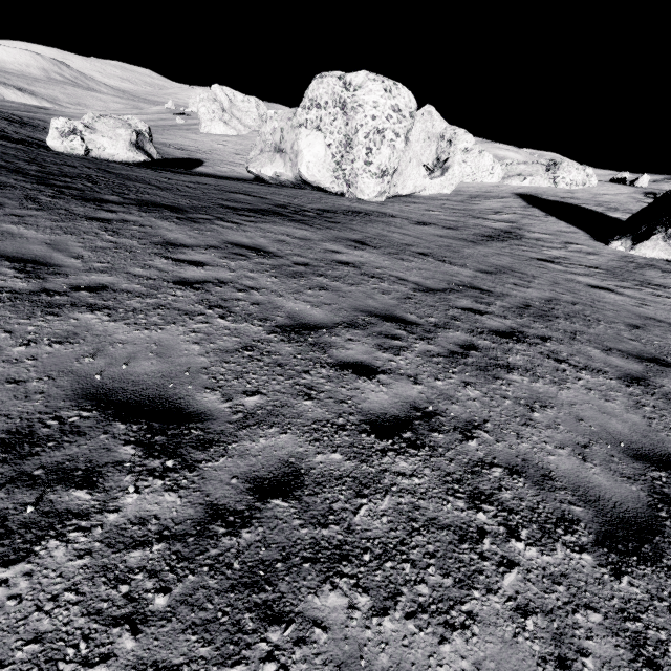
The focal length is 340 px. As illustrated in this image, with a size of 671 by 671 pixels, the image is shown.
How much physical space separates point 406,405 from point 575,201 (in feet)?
116

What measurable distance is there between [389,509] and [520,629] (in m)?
1.02

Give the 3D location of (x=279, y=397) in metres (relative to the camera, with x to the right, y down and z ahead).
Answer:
(-0.59, 0.65, 3.51)

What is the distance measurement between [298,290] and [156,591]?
16.2ft

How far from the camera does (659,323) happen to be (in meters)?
9.59

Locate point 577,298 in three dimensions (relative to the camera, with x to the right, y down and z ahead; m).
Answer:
(7.39, -1.14, 10.26)

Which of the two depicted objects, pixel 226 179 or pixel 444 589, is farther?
pixel 226 179

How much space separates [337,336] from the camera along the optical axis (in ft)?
16.4

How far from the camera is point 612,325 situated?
8.54m

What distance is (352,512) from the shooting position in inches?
100.0

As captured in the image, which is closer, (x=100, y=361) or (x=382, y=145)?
(x=100, y=361)

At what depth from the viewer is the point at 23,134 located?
2477cm

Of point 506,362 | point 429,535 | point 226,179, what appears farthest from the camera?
point 226,179

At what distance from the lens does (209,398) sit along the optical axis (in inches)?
129

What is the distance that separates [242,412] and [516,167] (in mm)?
44830

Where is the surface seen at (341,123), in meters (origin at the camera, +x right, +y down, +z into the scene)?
(0.37, -13.64, 21.55)

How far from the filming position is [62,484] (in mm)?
2283

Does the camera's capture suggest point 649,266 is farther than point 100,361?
Yes

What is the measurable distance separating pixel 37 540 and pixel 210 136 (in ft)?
217

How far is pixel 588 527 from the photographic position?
9.37ft

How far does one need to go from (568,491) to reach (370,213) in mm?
17216

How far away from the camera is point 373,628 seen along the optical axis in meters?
1.93

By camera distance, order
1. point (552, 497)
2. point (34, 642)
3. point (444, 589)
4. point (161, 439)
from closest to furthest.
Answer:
point (34, 642)
point (444, 589)
point (161, 439)
point (552, 497)
